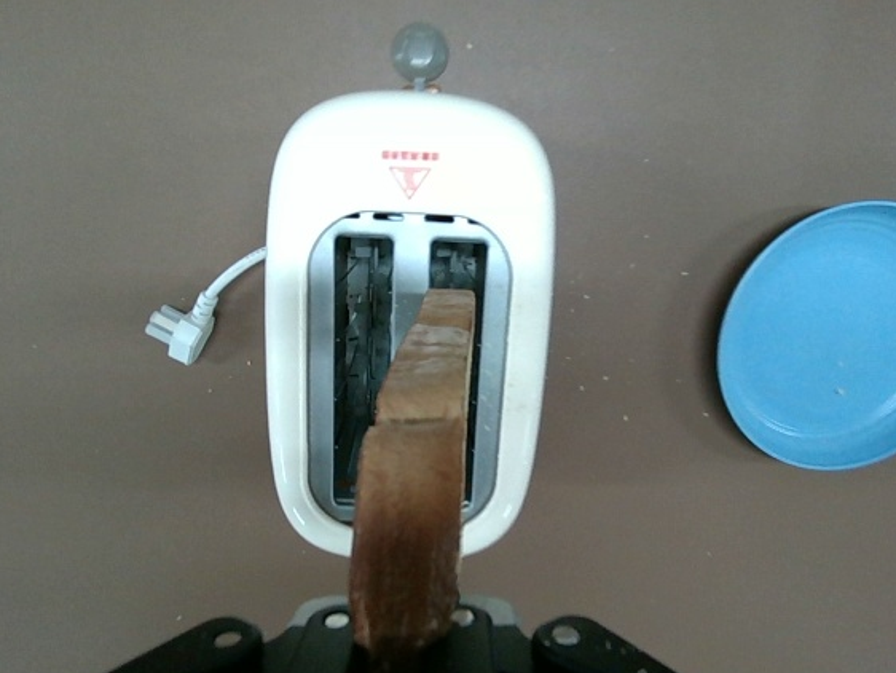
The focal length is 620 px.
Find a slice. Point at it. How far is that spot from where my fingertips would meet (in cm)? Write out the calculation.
Where the fingertips would meet: pixel (412, 570), depth ≈ 16.4 cm
Slice: pixel (416, 476), depth ≈ 12.1 cm
Forward = object depth − fingertip depth = 12.1 − 16.4 = -4.3 cm
Right of the fingertips ≈ 0.4 cm
Down from the fingertips ≈ -3.5 cm
Distance = √(forward² + right² + down²) = √((-4.3)² + 0.4² + (-3.5)²) = 5.6 cm
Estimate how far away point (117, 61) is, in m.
0.383
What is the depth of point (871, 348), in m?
0.457
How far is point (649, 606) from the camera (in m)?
0.508
